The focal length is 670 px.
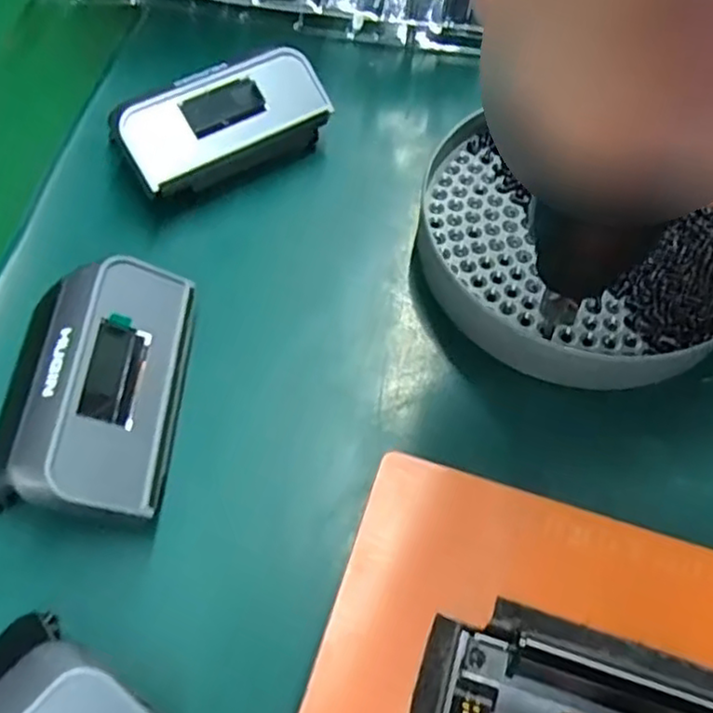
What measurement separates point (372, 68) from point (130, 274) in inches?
6.21

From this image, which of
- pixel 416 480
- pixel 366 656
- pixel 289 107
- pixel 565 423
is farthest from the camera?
pixel 289 107

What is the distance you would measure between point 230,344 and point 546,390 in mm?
104

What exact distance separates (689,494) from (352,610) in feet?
0.35

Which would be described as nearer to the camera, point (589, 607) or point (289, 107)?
point (589, 607)

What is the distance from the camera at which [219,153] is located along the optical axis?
23.9 cm

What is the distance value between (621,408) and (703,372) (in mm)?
32

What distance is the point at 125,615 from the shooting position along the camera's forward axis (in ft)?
0.59

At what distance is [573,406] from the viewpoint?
0.701ft

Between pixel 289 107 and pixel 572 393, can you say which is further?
pixel 289 107

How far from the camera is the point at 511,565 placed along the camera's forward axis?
0.17 meters

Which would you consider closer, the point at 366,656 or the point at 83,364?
the point at 366,656

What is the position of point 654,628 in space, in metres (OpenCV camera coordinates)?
(0.072, 0.066, 0.163)

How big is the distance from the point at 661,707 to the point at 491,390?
97 mm

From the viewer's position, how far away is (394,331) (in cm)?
22.7

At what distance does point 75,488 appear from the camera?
16.7 centimetres

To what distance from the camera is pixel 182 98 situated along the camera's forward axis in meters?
0.23

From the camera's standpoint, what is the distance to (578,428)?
21.1cm

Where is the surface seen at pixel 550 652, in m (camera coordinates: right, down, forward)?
(0.046, 0.071, 0.161)

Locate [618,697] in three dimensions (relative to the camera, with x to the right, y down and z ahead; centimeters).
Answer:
(6.1, 8.0, 15.7)

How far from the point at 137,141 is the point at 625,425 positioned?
0.18 m

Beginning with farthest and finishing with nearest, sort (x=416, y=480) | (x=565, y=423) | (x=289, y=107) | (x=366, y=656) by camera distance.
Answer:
1. (x=289, y=107)
2. (x=565, y=423)
3. (x=416, y=480)
4. (x=366, y=656)

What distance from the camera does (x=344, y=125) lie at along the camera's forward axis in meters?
0.28
